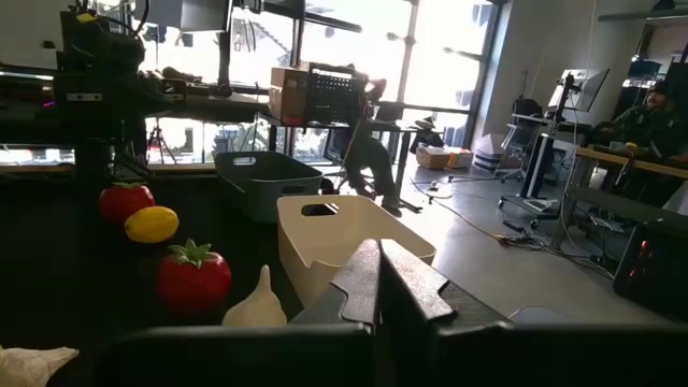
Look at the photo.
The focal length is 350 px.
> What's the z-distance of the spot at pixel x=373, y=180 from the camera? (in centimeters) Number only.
322.9
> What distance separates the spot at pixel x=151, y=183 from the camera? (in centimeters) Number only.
67.5
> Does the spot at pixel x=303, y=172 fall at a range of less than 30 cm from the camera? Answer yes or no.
no
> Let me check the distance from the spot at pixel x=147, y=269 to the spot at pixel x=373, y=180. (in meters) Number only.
2.858
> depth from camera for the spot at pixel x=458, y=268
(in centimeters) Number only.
229.5
